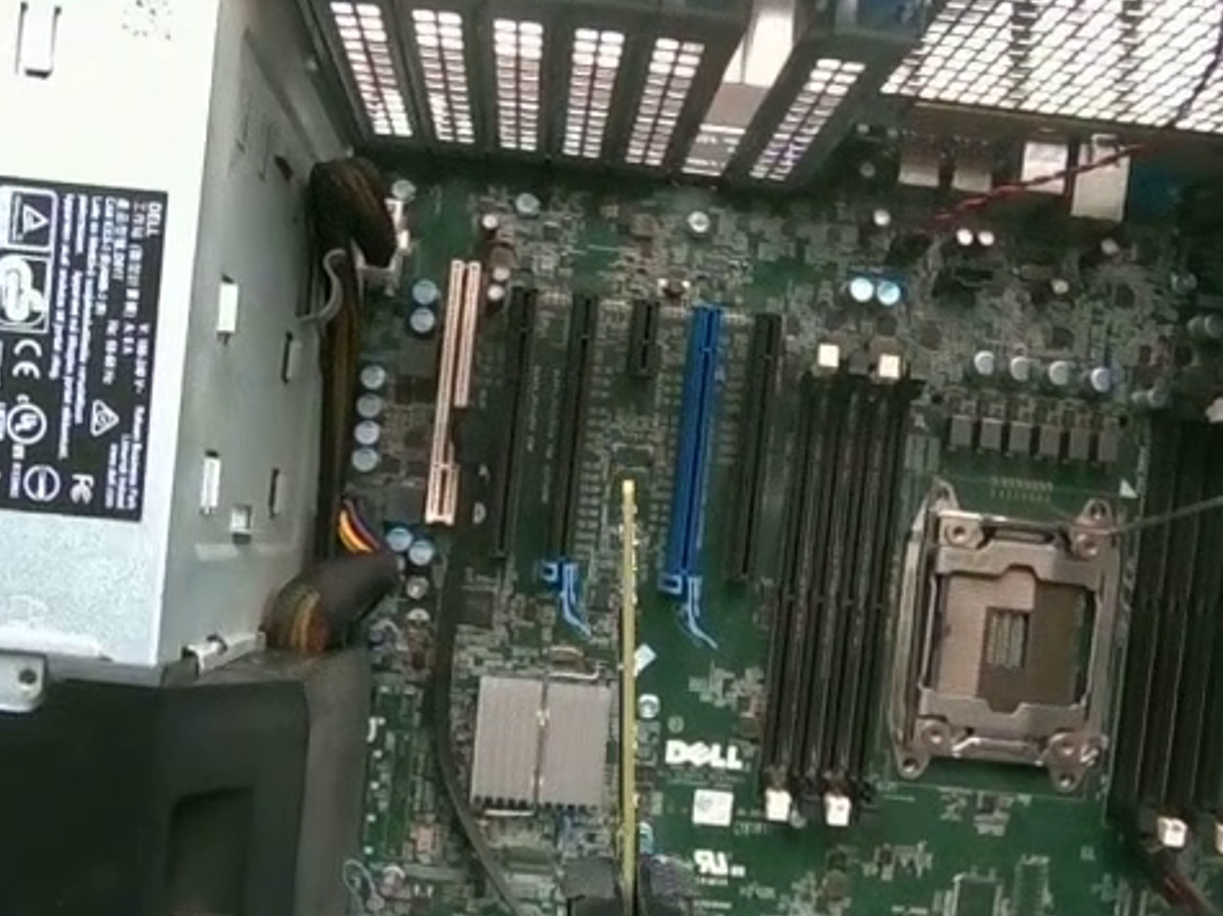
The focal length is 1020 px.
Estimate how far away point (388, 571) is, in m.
0.29
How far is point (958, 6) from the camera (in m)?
0.26
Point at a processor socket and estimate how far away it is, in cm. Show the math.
Position in the image: (1007, 599)
Opposite edges: (995, 759), (1015, 520)
Size in pixels = sqrt((1015 - 995)^2 + (759 - 520)^2) = 240 px
Physical size ≈ 8.2 cm
Depth = focal length * physical size / size in pixels = 1020 * 8.2 / 240 = 34.9 cm
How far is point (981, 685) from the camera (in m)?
0.35
